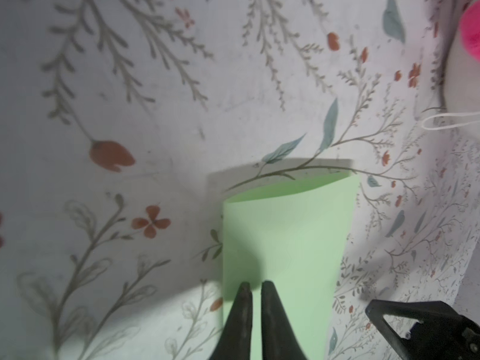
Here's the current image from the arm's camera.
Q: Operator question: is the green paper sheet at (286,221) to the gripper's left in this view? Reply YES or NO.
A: NO
